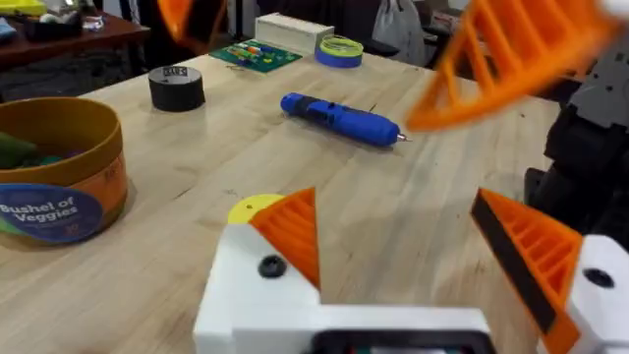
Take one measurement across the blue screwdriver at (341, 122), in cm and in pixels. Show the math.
Physical span ≈ 4.6 cm
Endpoints: (338, 133), (346, 106)
Apparent span = √((346 - 338)² + (133 - 106)²) = 28 px
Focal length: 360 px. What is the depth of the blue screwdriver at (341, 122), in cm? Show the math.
Distance = focal length × physical span / apparent span = 360 × 4.6 / 28 = 59.1 cm
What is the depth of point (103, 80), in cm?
277.4
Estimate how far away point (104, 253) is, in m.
0.35
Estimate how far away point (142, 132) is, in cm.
53.3
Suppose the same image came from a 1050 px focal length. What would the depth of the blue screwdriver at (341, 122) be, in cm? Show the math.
Distance = focal length × physical span / apparent span = 1050 × 4.6 / 28 = 172.5 cm
